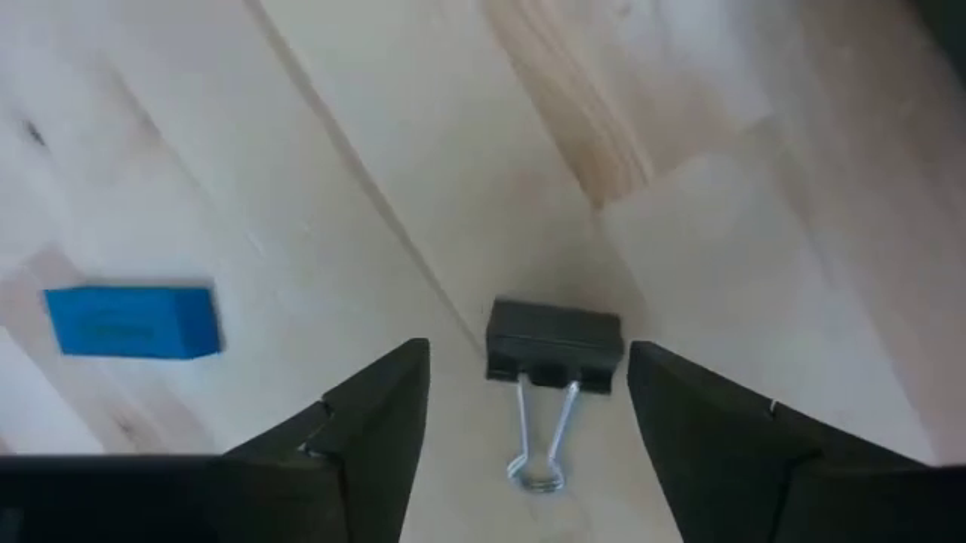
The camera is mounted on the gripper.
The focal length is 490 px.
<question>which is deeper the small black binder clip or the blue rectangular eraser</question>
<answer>the blue rectangular eraser</answer>
